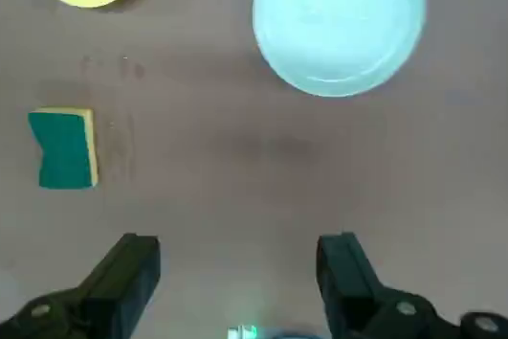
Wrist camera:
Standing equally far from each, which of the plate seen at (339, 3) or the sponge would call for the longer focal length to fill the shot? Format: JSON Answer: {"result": "the sponge"}
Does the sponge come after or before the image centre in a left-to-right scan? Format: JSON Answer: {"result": "before"}
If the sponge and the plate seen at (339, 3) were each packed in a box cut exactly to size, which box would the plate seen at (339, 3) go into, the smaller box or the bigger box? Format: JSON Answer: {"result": "the bigger box"}
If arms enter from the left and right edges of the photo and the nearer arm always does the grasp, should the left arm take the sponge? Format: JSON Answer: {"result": "yes"}
